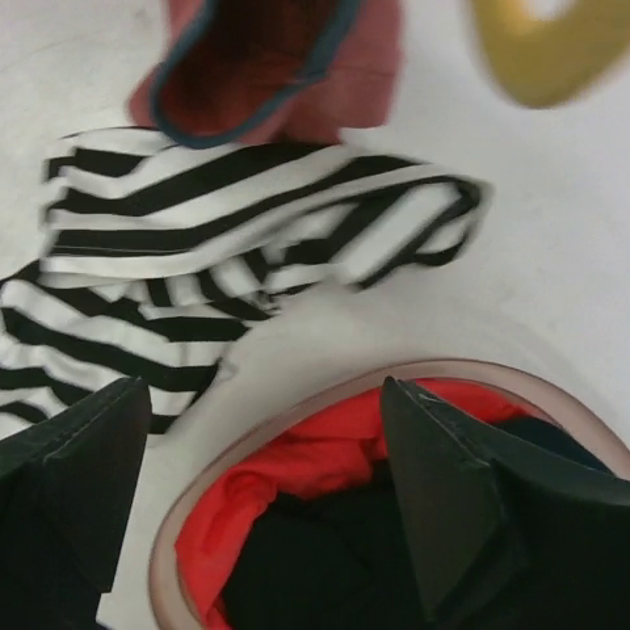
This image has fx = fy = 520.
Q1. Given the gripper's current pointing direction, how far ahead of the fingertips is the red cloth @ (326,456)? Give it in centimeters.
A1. 8.1 cm

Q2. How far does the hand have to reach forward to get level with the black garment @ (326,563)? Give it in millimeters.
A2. 22 mm

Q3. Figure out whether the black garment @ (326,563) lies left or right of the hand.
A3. Right

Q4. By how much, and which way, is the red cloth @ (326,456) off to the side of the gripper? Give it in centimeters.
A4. 4.6 cm right

